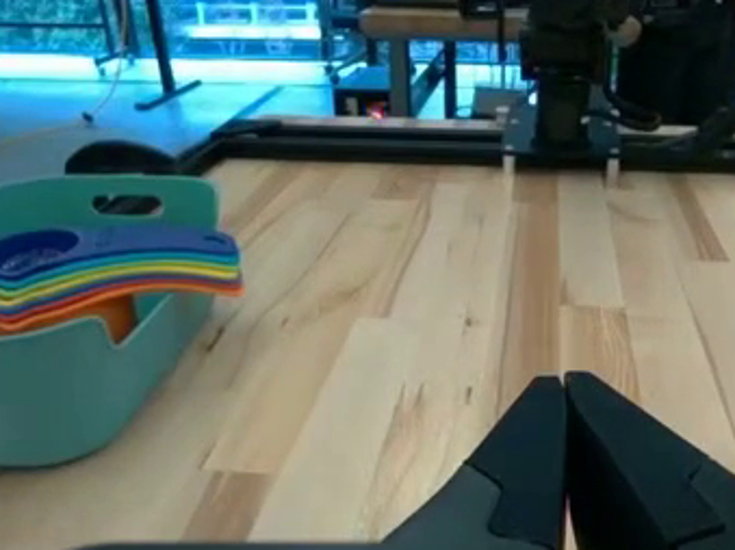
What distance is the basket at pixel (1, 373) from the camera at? roughly 32.0 cm
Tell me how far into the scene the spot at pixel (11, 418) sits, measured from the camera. roughly 33.5 cm
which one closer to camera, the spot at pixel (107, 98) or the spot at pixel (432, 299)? the spot at pixel (432, 299)
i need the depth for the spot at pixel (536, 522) roughly 6.0 cm
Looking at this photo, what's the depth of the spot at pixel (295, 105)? roughly 388.8 cm
